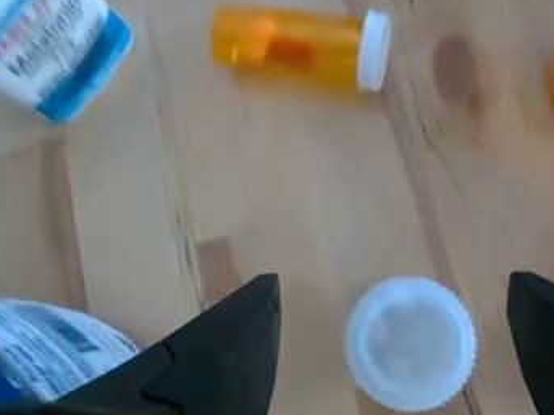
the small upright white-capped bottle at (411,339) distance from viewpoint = 4.7 inches
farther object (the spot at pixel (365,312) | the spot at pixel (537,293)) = The spot at pixel (365,312)
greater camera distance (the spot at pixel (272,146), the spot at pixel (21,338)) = The spot at pixel (272,146)
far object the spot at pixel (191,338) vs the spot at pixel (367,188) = The spot at pixel (367,188)
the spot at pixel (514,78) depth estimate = 7.0 inches
